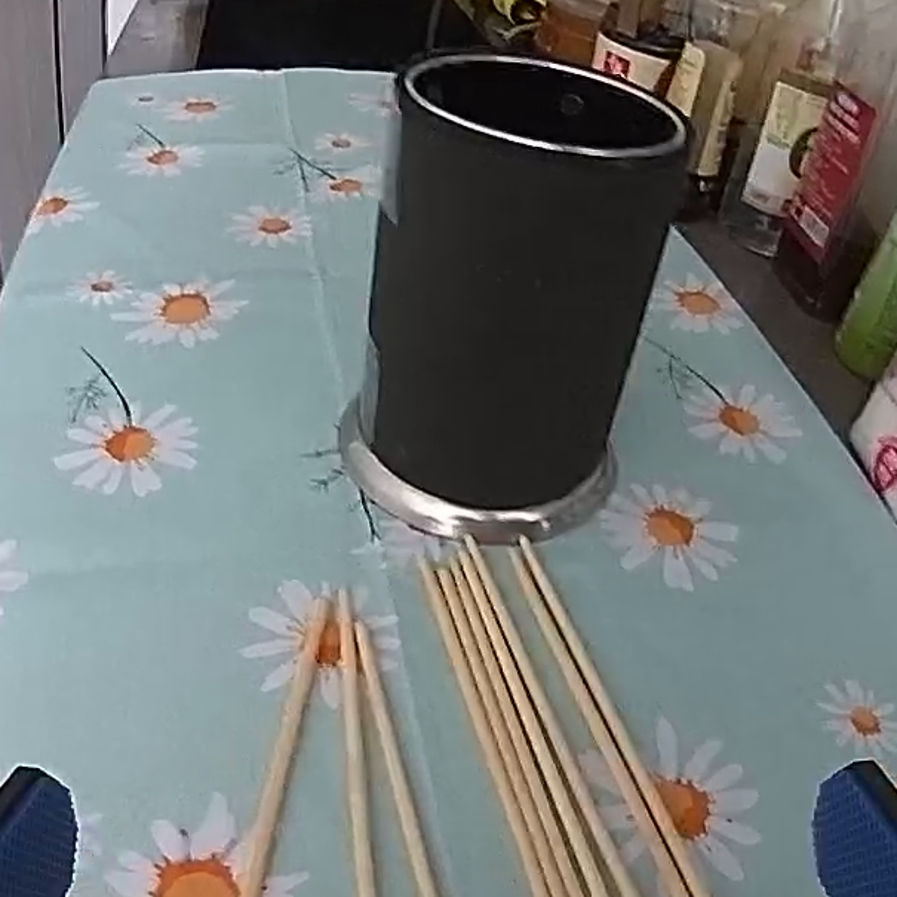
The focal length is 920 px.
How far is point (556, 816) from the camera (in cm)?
28.3
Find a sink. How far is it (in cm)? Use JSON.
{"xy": [332, 2], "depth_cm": 104.8}
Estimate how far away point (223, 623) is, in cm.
31.9
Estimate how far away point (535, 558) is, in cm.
36.4
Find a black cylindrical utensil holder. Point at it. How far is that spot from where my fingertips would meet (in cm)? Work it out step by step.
Where the fingertips would meet: at (454, 758), depth ≈ 13.1 cm
Black cylindrical utensil holder: at (525, 300), depth ≈ 29.8 cm
Ahead = object depth - fingertip depth = 29.8 - 13.1 = 16.7 cm
Right of the fingertips ≈ 2.3 cm
Down from the fingertips ≈ -10.8 cm
Distance = √(ahead² + right² + down²) = √(16.7² + 2.3² + (-10.8)²) = 20.0 cm
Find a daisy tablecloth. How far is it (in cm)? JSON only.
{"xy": [95, 565], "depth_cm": 32.9}
